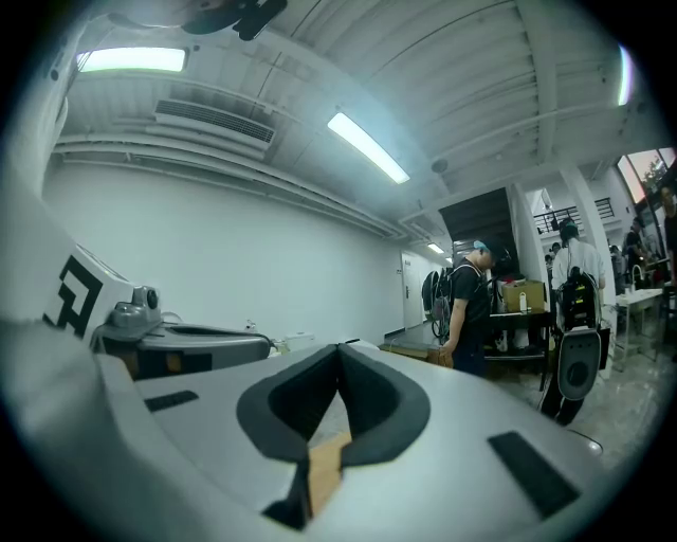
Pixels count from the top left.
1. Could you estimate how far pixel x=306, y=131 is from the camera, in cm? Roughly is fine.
approximately 139 centimetres
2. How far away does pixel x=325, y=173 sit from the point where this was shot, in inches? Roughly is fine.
approximately 79 inches
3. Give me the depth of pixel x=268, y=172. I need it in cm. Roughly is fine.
approximately 151 centimetres
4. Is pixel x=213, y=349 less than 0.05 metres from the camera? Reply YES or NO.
NO
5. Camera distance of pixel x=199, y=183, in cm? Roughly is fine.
approximately 139 centimetres
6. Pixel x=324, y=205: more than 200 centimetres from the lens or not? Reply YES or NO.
YES
